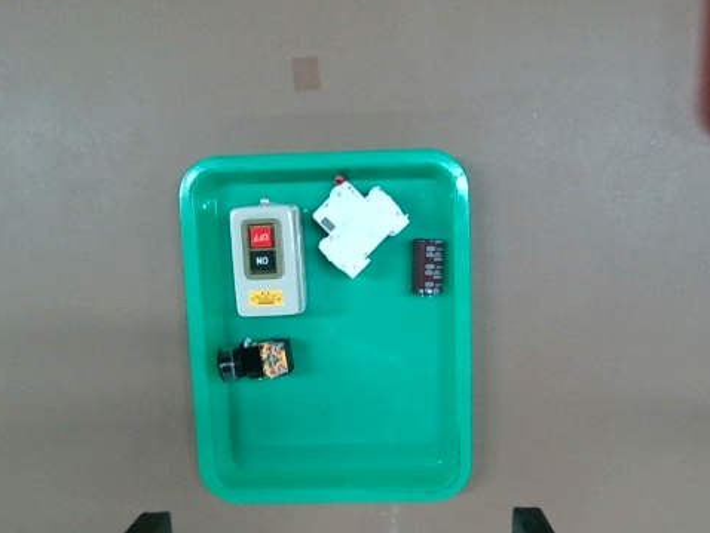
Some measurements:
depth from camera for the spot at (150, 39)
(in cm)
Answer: Approx. 55.3 centimeters.
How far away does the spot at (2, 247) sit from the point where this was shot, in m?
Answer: Approx. 0.581 meters.
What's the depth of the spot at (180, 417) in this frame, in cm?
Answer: Approx. 58.2 centimeters.
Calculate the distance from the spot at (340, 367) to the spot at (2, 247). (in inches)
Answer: Approx. 13.9 inches.
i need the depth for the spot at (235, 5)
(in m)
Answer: Approx. 0.544 meters.
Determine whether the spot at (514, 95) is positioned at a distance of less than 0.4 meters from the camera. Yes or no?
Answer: No.
